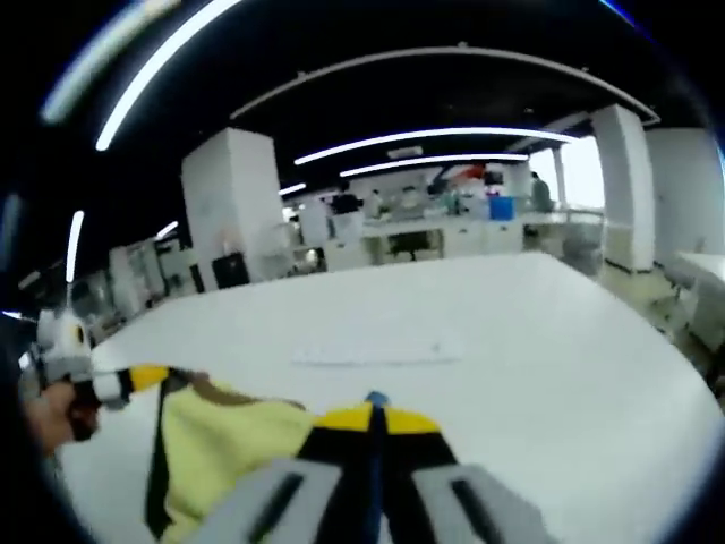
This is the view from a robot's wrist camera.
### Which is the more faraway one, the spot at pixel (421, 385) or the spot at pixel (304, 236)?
the spot at pixel (304, 236)

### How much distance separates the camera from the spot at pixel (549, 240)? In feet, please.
6.0 feet

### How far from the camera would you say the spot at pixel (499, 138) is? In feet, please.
14.8 feet

